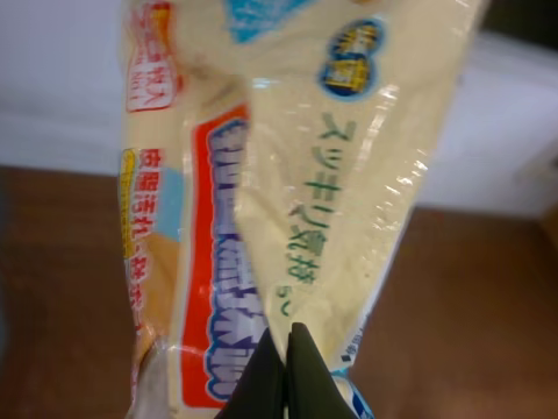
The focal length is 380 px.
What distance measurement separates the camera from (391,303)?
2.364 ft

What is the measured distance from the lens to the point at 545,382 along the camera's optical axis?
71.7cm

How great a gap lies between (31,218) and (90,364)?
0.26 meters

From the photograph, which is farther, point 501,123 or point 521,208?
point 521,208

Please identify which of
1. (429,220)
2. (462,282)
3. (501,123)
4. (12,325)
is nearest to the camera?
(12,325)

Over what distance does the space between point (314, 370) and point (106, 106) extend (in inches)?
24.54

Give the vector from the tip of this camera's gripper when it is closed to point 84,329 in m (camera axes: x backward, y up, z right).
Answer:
(-0.437, -0.134, -0.274)

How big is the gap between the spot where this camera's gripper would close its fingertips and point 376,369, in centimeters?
60.4

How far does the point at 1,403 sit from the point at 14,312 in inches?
4.50

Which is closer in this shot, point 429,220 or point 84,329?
point 84,329

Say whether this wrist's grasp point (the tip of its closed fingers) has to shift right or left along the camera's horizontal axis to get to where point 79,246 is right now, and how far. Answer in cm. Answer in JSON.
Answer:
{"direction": "left", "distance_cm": 31.7}

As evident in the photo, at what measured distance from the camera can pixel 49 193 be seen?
25.35 inches

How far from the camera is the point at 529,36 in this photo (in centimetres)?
57.5

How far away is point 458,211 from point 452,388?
17.84 inches

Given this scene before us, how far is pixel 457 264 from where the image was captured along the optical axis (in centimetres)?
84.1

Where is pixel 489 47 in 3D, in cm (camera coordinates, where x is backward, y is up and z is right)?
(-57.4, 25.3, 32.8)

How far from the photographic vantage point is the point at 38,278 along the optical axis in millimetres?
556

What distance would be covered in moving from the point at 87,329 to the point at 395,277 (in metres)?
0.56

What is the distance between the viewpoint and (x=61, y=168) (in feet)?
2.23

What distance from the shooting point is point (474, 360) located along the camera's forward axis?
2.292 ft

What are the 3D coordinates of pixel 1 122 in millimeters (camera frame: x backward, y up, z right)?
(-595, 135, -432)

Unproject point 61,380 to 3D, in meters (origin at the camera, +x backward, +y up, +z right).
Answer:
(-0.490, -0.220, -0.281)

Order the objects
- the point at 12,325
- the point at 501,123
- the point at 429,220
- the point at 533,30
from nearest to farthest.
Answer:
1. the point at 12,325
2. the point at 533,30
3. the point at 501,123
4. the point at 429,220

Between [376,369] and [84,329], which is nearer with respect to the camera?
[84,329]

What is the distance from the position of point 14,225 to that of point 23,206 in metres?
0.04

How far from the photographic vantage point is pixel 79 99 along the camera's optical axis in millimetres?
578

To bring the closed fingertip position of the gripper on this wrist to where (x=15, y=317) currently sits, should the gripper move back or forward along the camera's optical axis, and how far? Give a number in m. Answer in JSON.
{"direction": "forward", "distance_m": 0.422}
